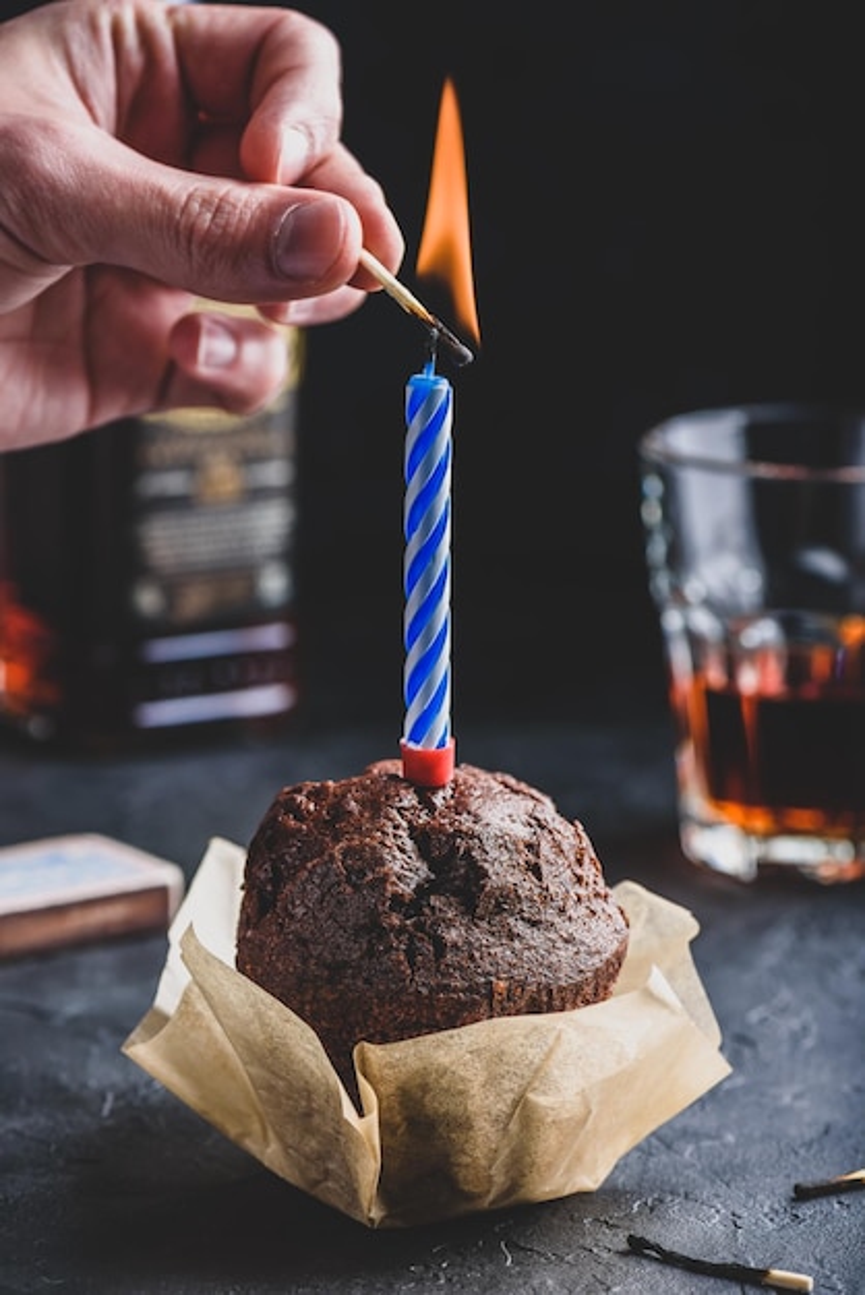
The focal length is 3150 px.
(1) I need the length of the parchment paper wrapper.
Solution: 3.5 inches
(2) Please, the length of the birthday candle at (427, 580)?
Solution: 2.6 inches
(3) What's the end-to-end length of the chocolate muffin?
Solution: 2.3 inches
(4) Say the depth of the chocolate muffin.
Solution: 18.9 inches
